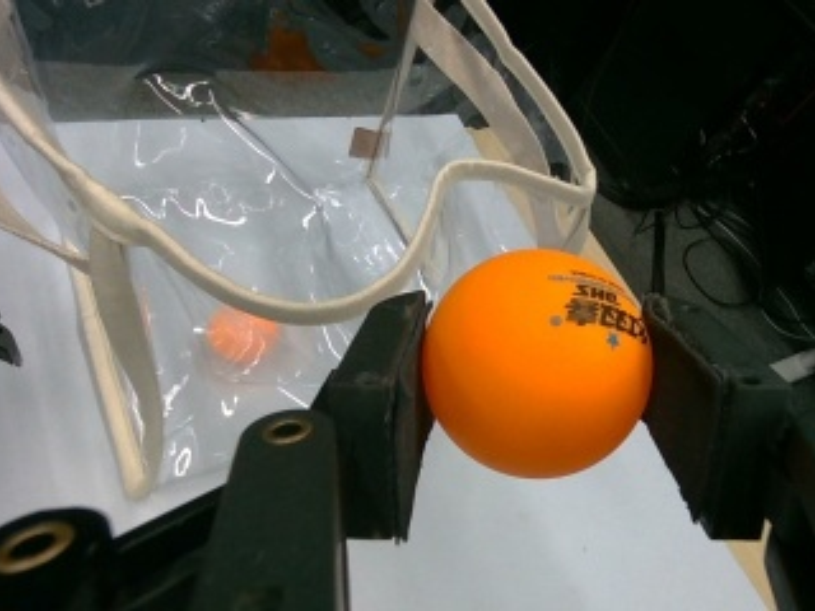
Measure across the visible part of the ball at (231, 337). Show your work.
Physical span ~ 4.0 cm
Edge pixels: (208, 330), (271, 351)
Span in the image = sqrt((271 - 208)**2 + (351 - 330)**2) = 66 px
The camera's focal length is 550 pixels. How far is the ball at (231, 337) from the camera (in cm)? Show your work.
Depth = focal length * physical span / span in the image = 550 * 4.0 / 66 = 33.3 cm
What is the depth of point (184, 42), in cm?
33.8
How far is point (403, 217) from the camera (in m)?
0.463
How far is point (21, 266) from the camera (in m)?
0.327
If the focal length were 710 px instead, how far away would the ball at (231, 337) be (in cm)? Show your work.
Depth = focal length * physical span / span in the image = 710 * 4.0 / 66 = 43.0 cm
